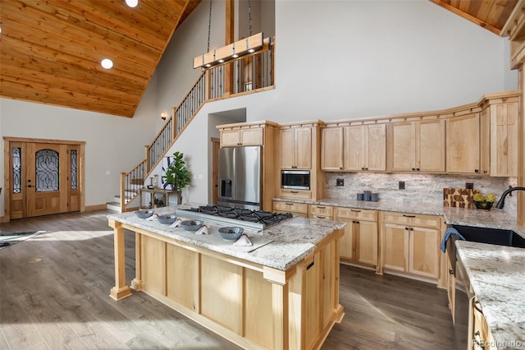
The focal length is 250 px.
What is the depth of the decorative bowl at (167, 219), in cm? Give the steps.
Edges: (157, 218), (177, 218)
Real size ≈ 19.1 cm
Size in pixels = 177 - 157 = 20 px
Depth = focal length × real size / size in pixels = 250 × 19.1 / 20 = 238.8 cm
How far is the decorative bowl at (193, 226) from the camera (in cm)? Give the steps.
Edges: (180, 224), (203, 224)
Real size ≈ 19.8 cm
Size in pixels = 203 - 180 = 23 px
Depth = focal length × real size / size in pixels = 250 × 19.8 / 23 = 215.2 cm
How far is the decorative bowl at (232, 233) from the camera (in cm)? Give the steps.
Edges: (218, 231), (242, 234)
Real size ≈ 18.7 cm
Size in pixels = √((242 - 218)² + (234 - 231)²) = 24 px
Depth = focal length × real size / size in pixels = 250 × 18.7 / 24 = 194.8 cm
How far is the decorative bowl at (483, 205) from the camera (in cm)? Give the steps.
Edges: (474, 204), (493, 205)
Real size ≈ 23.0 cm
Size in pixels = √((493 - 474)² + (205 - 204)²) = 19 px
Depth = focal length × real size / size in pixels = 250 × 23.0 / 19 = 302.6 cm
